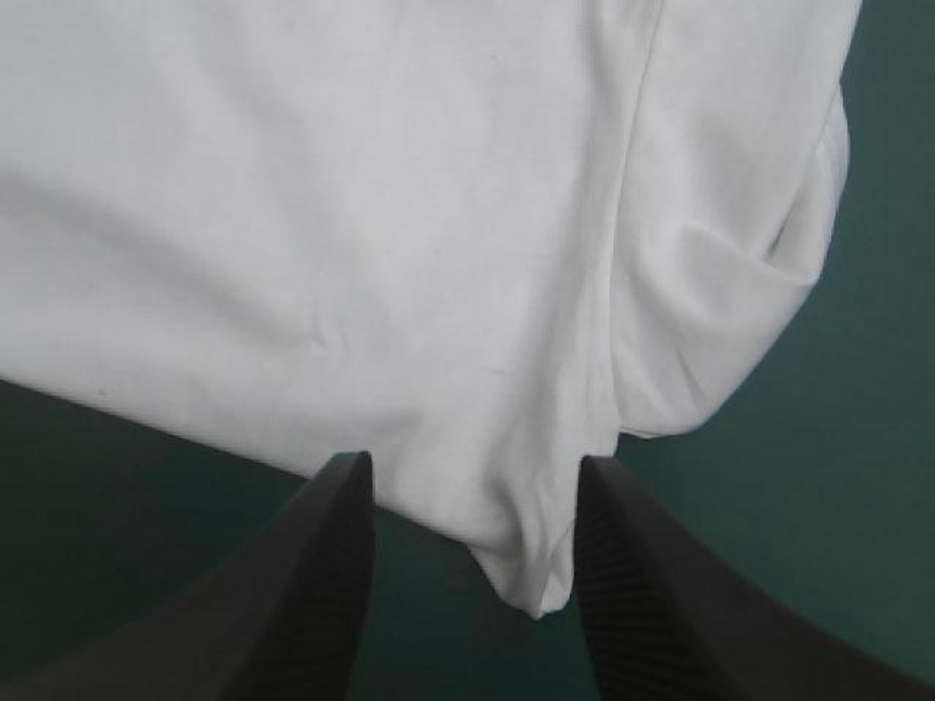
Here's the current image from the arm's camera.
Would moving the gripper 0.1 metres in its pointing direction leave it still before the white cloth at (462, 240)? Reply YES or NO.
YES
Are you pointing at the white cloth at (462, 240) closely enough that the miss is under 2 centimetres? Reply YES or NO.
YES
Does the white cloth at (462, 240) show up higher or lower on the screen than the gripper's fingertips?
higher
